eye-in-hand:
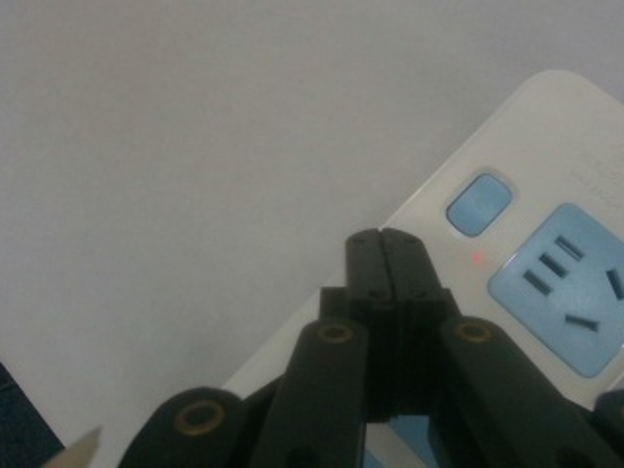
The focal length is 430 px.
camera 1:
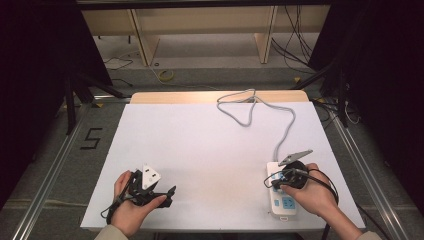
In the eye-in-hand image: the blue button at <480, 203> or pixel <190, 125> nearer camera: The blue button at <480, 203>.
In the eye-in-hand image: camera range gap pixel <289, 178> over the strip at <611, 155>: 2 inches.
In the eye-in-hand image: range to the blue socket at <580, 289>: 4 inches.
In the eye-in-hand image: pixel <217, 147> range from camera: 7 inches.
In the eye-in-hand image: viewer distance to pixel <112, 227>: 7 inches.
